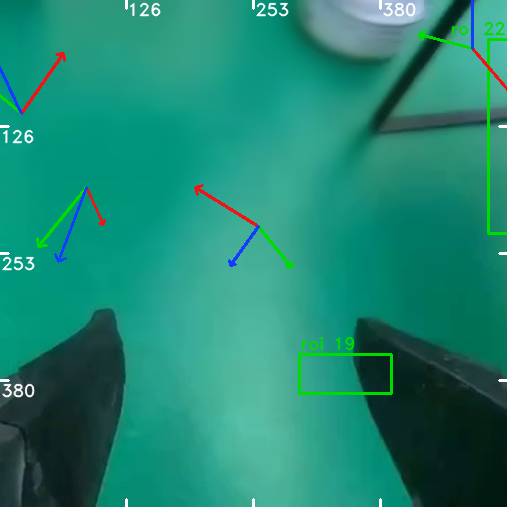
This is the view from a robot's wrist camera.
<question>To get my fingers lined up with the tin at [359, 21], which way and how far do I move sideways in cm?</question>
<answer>right: 8.9 cm</answer>
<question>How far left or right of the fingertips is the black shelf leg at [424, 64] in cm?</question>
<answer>right: 10.5 cm</answer>
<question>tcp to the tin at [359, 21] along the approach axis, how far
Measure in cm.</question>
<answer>around 22.8 cm</answer>
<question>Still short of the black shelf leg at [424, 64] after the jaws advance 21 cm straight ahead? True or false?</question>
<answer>false</answer>
